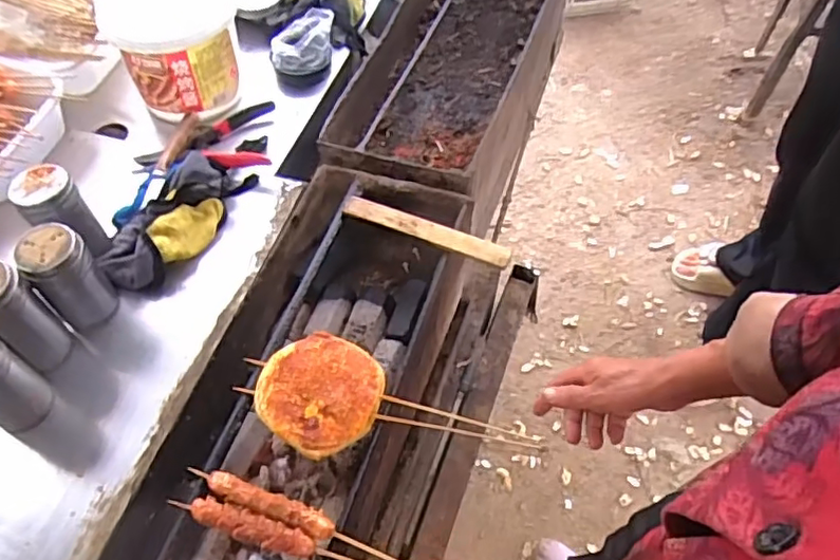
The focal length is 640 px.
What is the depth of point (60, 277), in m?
0.661
